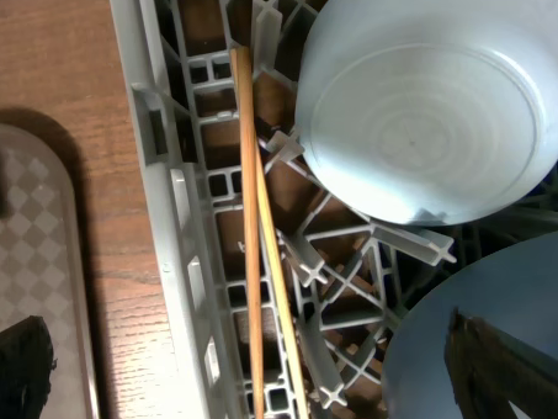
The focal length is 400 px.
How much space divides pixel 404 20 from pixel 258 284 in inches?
5.98

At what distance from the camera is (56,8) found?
23.4cm

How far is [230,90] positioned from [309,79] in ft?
0.284

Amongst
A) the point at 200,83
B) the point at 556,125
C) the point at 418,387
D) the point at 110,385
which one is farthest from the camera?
the point at 110,385

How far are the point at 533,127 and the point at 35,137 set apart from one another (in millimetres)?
255

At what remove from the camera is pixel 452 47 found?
0.447ft

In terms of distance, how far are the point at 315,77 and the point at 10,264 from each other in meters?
0.222

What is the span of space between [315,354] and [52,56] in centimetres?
23.6

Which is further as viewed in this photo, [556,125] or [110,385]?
[110,385]

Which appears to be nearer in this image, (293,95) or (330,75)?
(330,75)

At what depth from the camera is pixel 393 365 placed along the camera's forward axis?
196mm

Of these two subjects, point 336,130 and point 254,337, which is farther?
point 254,337

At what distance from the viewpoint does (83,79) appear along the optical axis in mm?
239

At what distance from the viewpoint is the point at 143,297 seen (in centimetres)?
25.1

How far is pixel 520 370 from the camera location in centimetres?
7.3

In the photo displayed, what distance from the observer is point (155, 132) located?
164 millimetres

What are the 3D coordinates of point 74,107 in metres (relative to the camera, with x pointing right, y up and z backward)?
(-0.129, 0.064, -0.240)

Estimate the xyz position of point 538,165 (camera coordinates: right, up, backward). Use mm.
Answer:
(94, 16, -153)

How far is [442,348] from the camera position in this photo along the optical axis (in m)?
0.169

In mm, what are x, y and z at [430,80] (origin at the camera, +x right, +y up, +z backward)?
(53, 45, -144)

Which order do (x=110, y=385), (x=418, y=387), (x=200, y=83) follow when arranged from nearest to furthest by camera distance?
(x=418, y=387), (x=200, y=83), (x=110, y=385)

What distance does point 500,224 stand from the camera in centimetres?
24.1

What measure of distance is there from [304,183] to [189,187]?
0.084 metres
